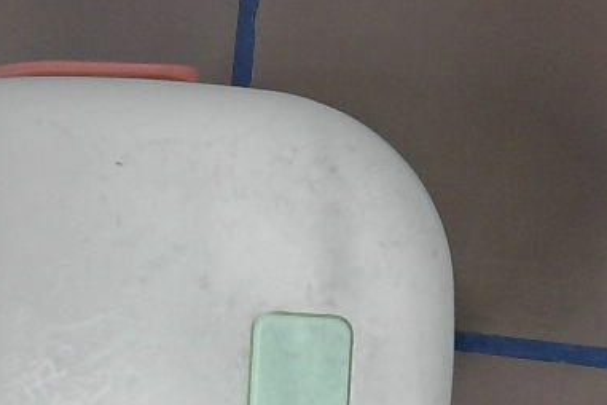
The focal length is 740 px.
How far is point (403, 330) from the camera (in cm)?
19.1
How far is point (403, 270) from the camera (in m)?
0.191
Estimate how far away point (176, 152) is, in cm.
19.1
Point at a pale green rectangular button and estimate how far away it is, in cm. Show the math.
Pixel: (298, 401)
Endpoints: (248, 398), (347, 403)
Size in the image = √((347 - 248)² + (403 - 398)²) = 99 px
Actual size ≈ 2.5 cm
Depth = focal length × actual size / size in the image = 740 × 2.5 / 99 = 18.7 cm
